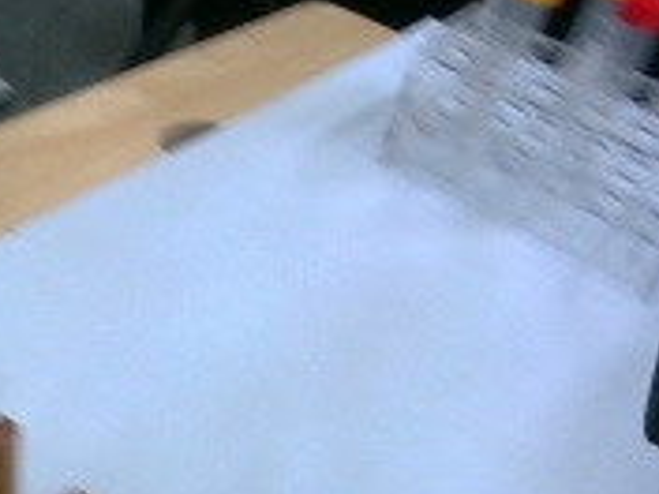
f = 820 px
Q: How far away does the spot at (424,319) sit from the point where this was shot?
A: 36.9 cm
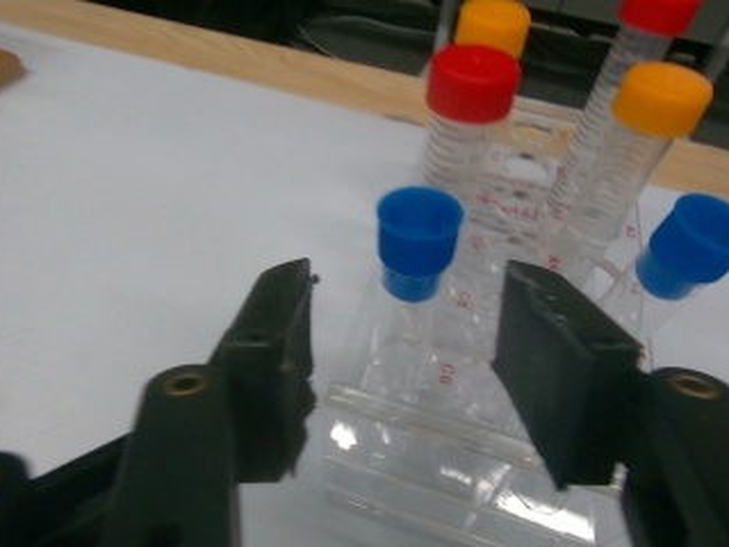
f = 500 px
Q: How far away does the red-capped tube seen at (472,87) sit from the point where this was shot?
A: 11.0 cm
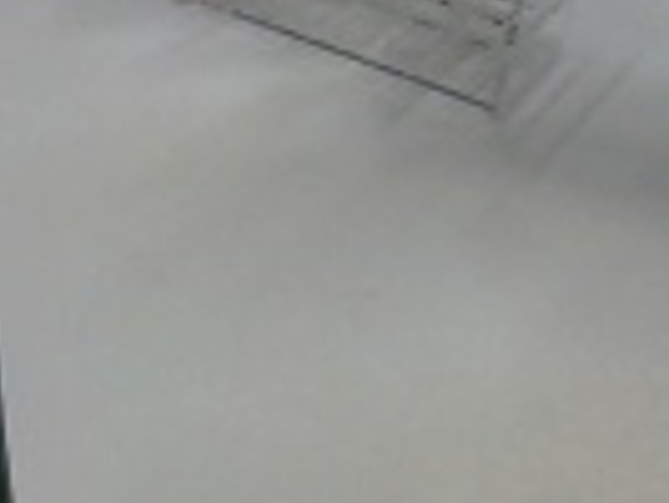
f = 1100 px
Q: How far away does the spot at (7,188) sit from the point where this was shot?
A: 36.4 cm
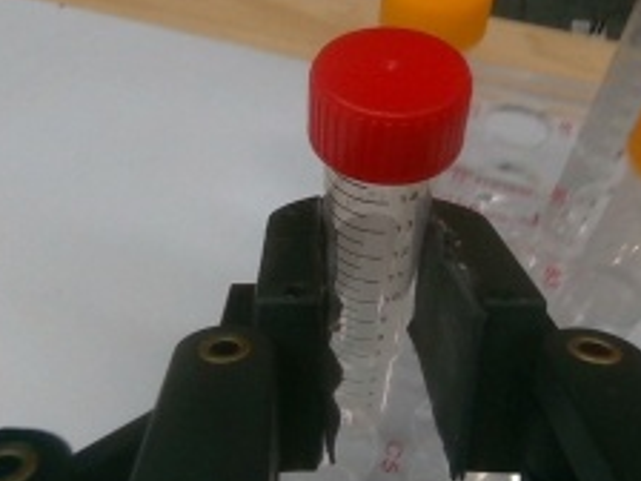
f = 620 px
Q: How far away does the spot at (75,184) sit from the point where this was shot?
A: 24.3 cm
